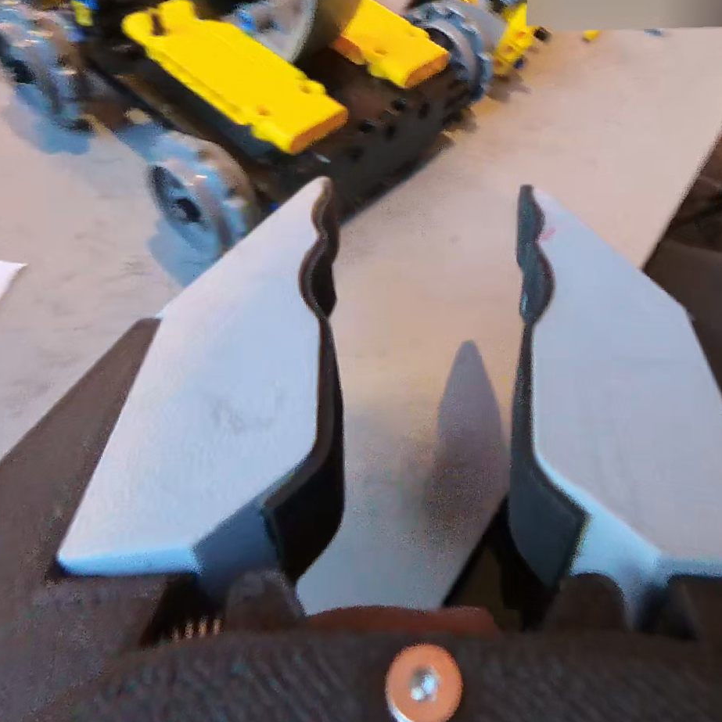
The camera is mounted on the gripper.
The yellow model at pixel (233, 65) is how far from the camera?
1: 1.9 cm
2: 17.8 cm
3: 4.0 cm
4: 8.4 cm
2
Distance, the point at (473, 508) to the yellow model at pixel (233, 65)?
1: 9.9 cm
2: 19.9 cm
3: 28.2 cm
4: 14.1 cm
4
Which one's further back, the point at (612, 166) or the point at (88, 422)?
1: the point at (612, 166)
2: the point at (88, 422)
1
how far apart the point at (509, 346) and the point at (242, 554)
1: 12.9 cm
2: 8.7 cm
1
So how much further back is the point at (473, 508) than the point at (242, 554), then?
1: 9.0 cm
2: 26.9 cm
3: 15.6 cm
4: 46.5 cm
1
